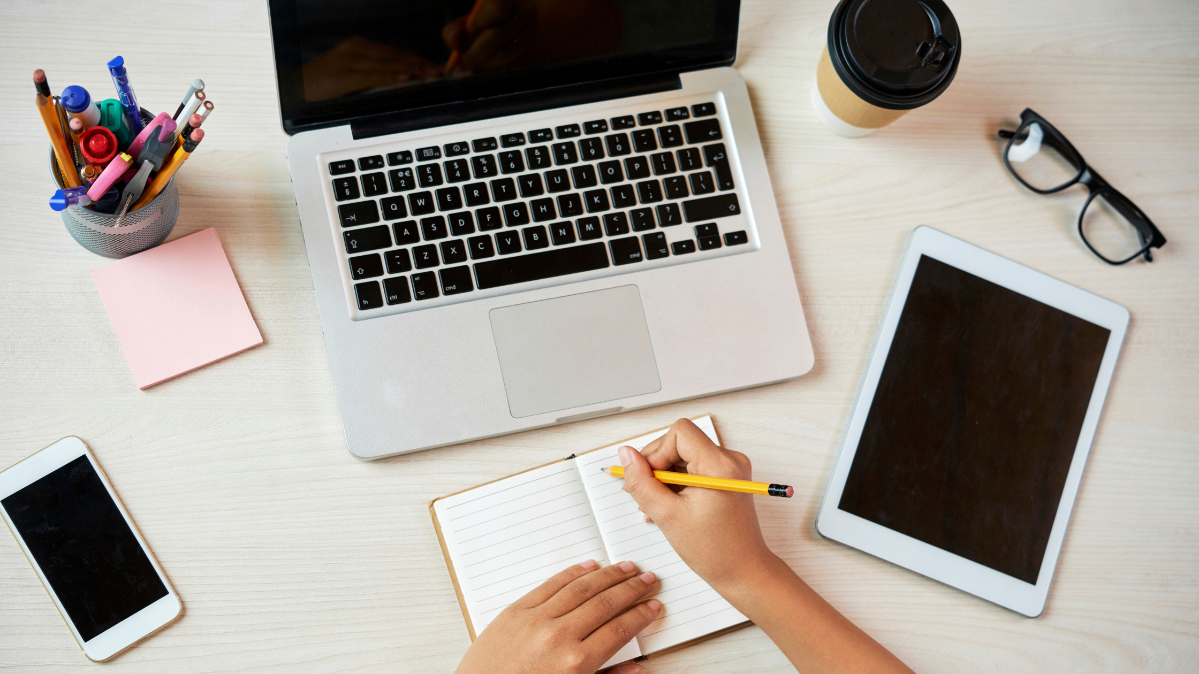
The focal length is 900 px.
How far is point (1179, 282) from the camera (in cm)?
70.1
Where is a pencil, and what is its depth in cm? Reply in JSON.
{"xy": [713, 482], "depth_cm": 56.6}
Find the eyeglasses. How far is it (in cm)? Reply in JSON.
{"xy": [1067, 169], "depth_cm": 71.0}
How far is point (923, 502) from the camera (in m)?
0.632
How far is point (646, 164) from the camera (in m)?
0.638
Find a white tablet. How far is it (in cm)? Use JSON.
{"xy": [975, 421], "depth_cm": 64.5}
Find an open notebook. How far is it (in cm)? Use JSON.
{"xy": [568, 535], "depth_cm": 61.0}
